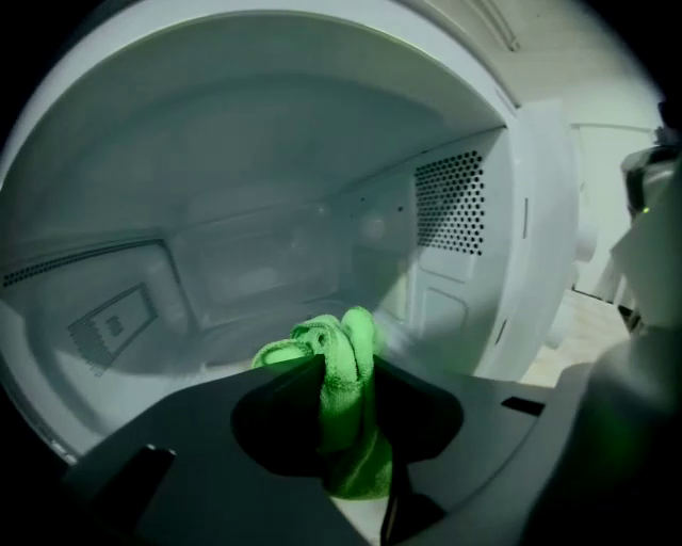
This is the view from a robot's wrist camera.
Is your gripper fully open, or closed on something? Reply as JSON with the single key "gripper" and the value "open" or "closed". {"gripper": "closed"}
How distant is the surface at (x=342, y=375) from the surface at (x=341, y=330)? 1.1 inches
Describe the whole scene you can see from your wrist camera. You are looking into the open, empty-looking interior of a white appliance that resembles a microwave, with perforated vents on its side walls. Your dark gripper is at the bottom of the view, holding a green cloth. To the right, outside the appliance, part of a pale room is visible.
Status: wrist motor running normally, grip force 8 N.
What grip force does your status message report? The reported grip force is 8 N.
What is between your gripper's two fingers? A green cloth
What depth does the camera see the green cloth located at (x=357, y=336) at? 3.4 inches
